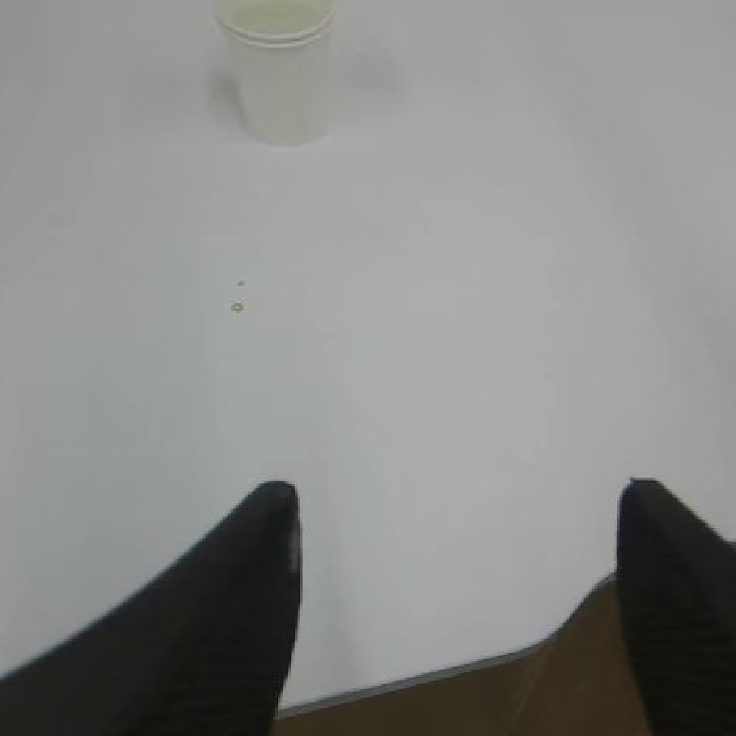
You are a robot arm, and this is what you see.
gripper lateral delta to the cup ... Left 0.11 metres
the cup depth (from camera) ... 0.49 metres
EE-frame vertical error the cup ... Up 0.03 metres
